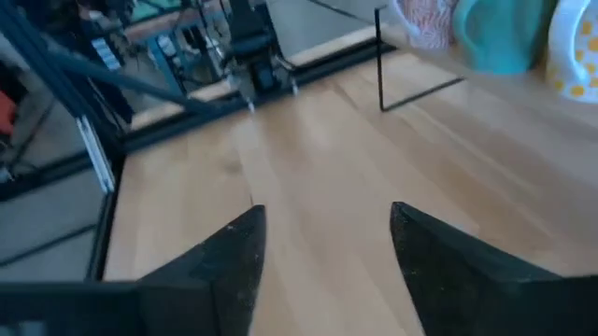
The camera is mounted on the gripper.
Once the image is turned upside down by a half-turn rotation, is the yellow-dotted mug at (572, 75) on the right or left of the patterned mug at (424, 15)?
left
With focus locked on the patterned mug at (424, 15), does the yellow-dotted mug at (572, 75) sit in front of the focus or behind the focus?
in front of the focus
Which is nearer the left edge of the frame, the yellow-dotted mug at (572, 75) or the patterned mug at (424, 15)?
the patterned mug
